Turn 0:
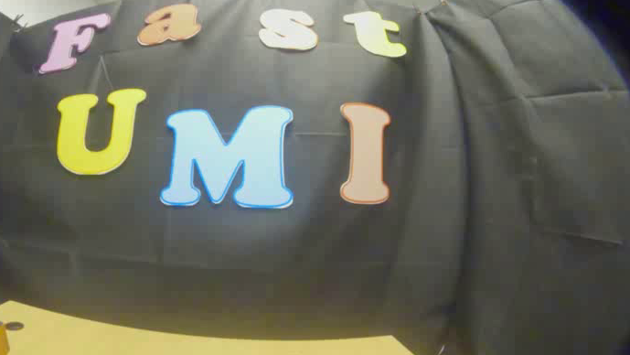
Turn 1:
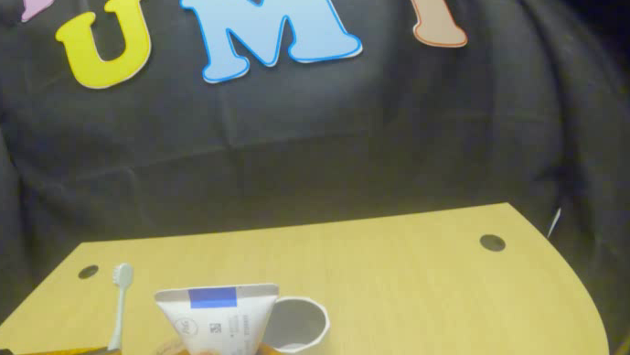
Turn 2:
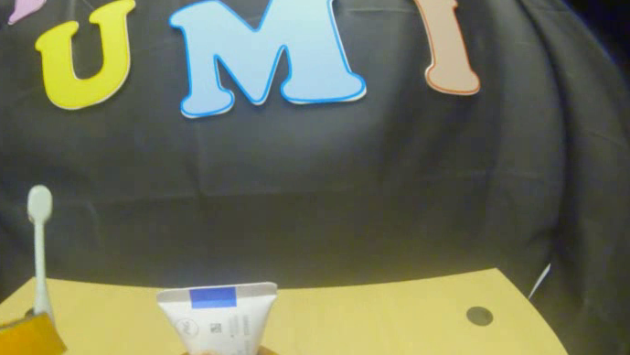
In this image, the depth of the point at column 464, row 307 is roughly 41.0 centimeters.
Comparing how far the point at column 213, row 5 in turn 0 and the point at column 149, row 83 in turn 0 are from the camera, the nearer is the point at column 149, row 83 in turn 0.
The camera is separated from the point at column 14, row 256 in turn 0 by 52.6 centimeters.
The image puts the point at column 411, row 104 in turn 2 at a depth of 52.3 centimeters.
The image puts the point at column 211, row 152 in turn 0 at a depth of 75.8 centimeters.
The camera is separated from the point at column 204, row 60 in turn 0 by 83.3 centimeters.
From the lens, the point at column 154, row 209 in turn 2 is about 54.3 centimeters away.
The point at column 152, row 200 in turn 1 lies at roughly 68.1 centimeters from the camera.
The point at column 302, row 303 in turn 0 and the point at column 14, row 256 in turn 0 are 94.4 centimeters apart.
